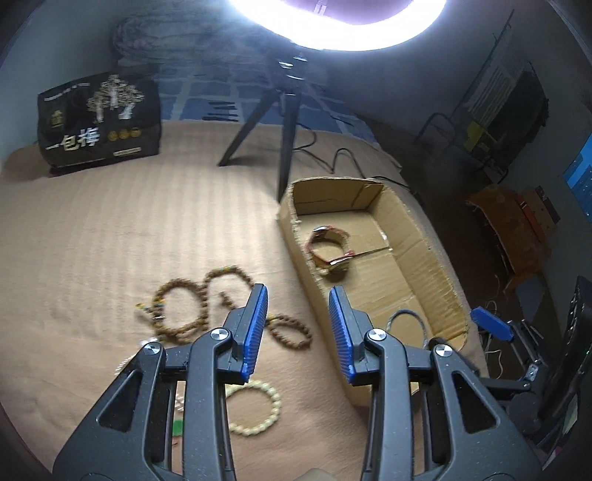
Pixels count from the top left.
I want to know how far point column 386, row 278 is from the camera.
29.5 cm

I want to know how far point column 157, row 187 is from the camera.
27.5 cm

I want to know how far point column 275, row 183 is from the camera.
34.8 cm

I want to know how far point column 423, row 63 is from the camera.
119.3 cm

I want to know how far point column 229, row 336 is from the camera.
7.3 cm

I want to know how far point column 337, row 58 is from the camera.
121.0 cm

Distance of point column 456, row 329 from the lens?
22.4 cm

